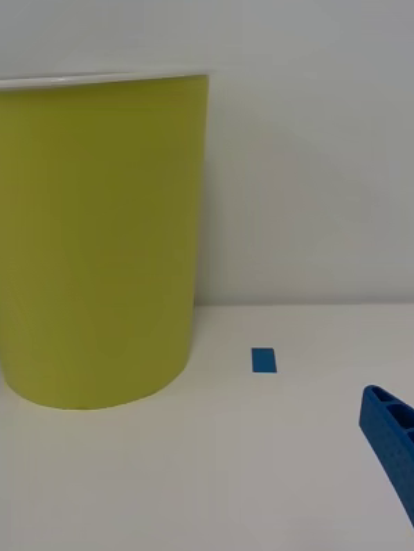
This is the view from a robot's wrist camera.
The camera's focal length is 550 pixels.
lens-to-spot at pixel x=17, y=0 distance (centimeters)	44.4
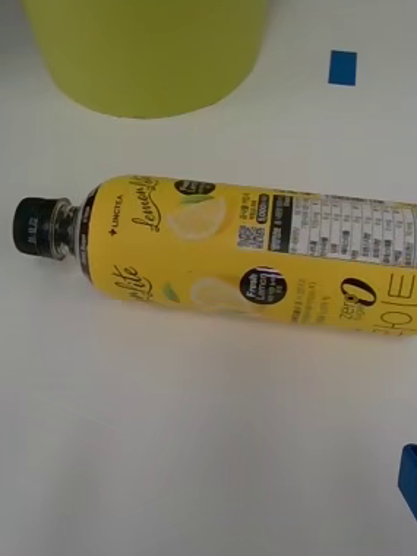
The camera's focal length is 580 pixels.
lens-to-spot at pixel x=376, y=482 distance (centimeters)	25.9
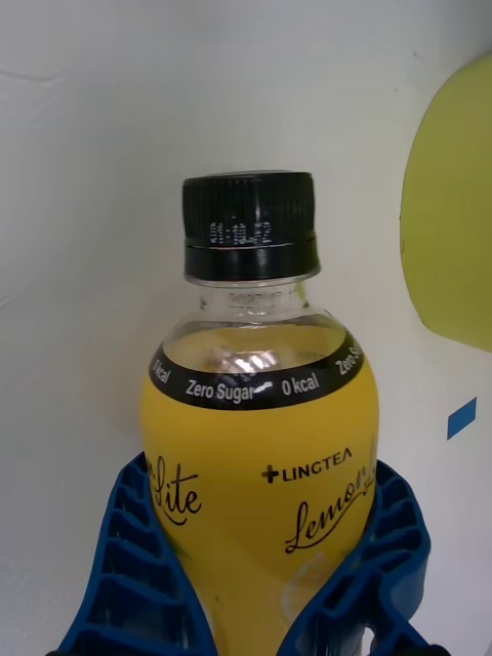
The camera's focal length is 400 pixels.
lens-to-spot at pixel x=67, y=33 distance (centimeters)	10.6
